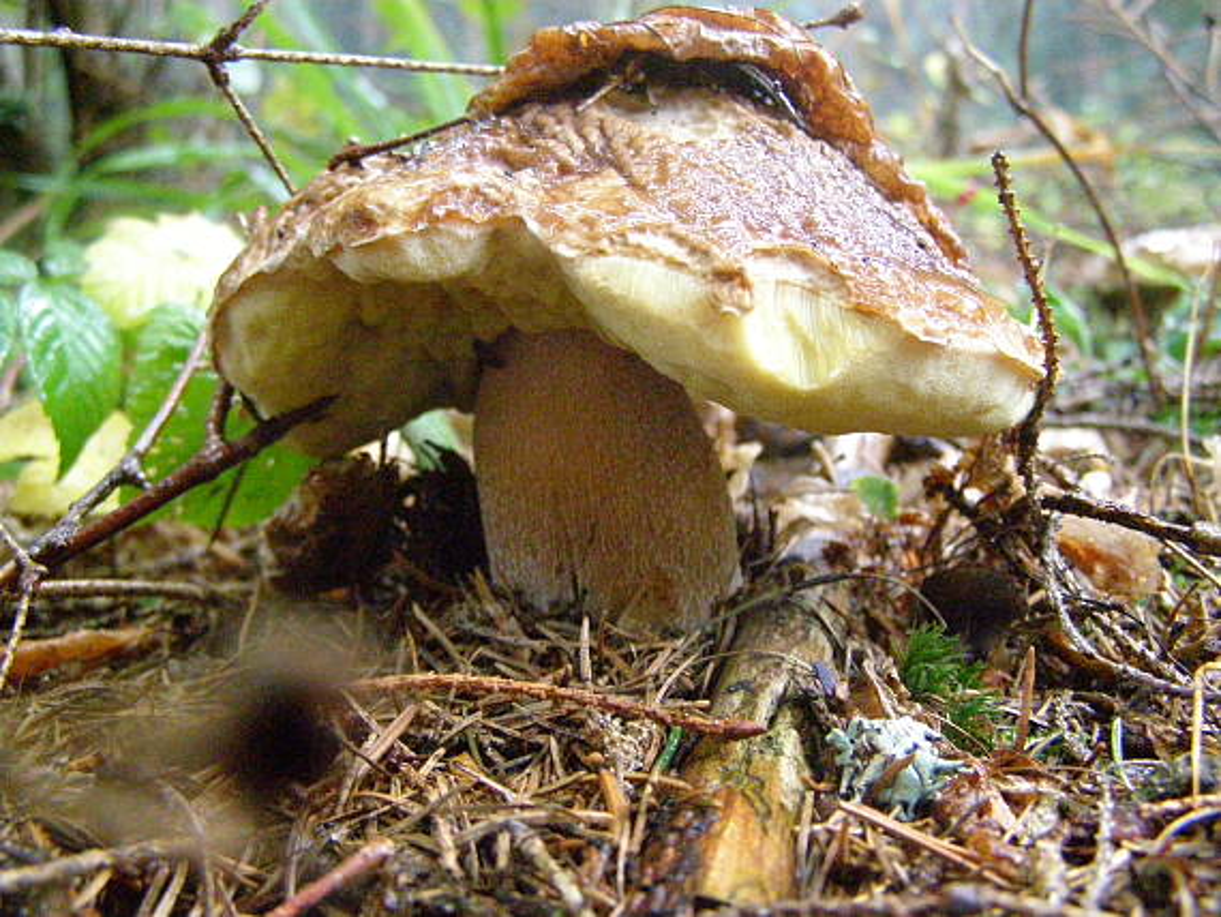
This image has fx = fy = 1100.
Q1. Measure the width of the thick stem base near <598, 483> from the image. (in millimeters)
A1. Probably around 44 mm.

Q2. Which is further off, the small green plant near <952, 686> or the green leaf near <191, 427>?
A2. I'd go with the green leaf.

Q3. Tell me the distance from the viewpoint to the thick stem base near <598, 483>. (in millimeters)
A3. Its depth is about 192 mm.

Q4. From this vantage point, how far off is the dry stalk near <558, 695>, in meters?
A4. It's roughly 0.156 m from the lens.

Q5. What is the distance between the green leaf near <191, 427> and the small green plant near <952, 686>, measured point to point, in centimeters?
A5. My estimate is 14.5 cm.

